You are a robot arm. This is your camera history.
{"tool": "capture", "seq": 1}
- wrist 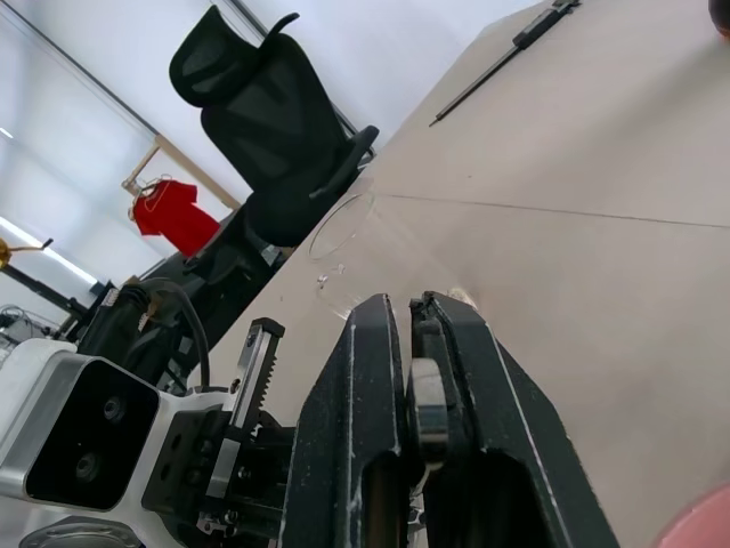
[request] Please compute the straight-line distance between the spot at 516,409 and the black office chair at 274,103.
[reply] about 43.6 in
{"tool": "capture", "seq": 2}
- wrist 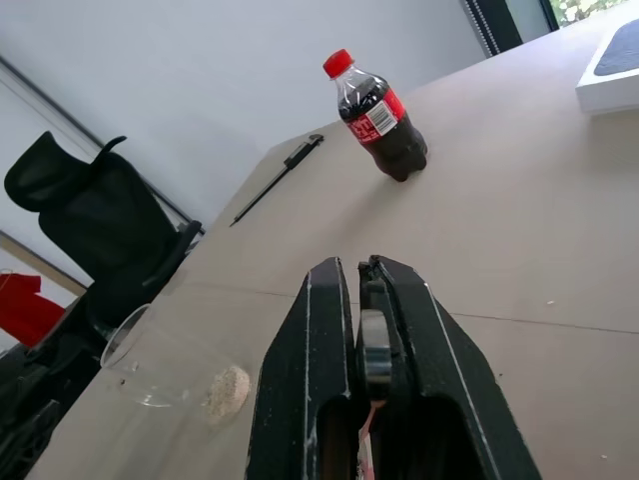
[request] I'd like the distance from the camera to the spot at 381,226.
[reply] about 16.1 in
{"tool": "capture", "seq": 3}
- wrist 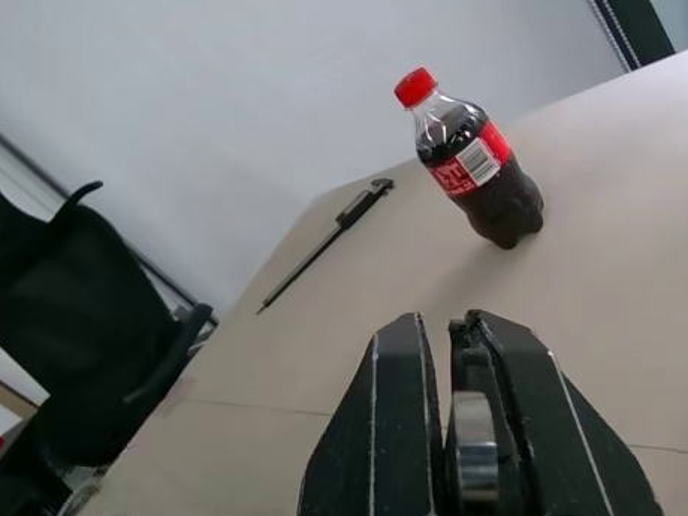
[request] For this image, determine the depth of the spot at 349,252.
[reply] about 26.9 in
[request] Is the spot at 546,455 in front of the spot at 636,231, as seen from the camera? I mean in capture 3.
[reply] yes
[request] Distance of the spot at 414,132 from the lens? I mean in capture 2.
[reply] about 16.5 in
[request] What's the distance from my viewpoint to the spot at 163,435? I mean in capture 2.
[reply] about 16.1 in
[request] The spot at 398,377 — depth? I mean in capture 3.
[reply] about 2.9 in
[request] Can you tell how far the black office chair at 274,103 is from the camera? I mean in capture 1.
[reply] about 41.8 in
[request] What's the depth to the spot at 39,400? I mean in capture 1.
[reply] about 5.4 in
